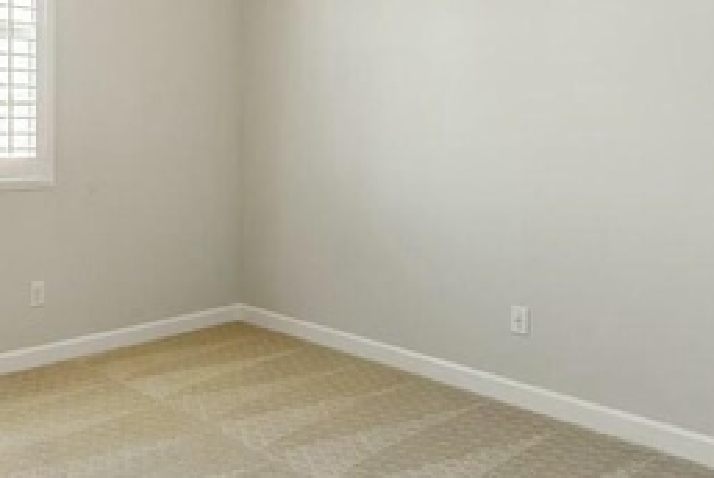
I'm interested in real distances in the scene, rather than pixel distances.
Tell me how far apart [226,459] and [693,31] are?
7.69ft

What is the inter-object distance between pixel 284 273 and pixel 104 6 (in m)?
1.86

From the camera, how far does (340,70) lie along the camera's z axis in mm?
4138

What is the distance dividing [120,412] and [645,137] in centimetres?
239

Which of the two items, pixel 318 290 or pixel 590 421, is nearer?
pixel 590 421

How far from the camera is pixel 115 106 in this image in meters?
3.87

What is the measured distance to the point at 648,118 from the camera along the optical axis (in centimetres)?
324

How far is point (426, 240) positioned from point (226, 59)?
165 centimetres

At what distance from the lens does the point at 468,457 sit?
310 cm

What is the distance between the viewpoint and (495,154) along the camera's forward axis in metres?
3.66

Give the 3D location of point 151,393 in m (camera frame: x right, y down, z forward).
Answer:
(-0.96, 0.70, 3.43)

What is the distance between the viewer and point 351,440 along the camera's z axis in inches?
124

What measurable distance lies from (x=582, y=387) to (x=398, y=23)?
1861 millimetres

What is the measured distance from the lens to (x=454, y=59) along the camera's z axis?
12.2 ft

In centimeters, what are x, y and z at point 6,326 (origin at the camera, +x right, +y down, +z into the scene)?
(-171, 44, 347)

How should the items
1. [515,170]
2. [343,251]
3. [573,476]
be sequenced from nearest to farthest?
[573,476], [515,170], [343,251]

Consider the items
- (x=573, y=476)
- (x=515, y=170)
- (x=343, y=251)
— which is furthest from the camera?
(x=343, y=251)

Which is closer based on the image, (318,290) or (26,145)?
(26,145)

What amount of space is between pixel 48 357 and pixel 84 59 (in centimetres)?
154

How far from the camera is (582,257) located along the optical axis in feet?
11.4

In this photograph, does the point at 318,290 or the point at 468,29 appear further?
the point at 318,290

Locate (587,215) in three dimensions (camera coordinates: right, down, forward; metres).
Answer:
(0.90, -0.12, 3.44)

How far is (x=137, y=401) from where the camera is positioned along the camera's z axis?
10.9 ft
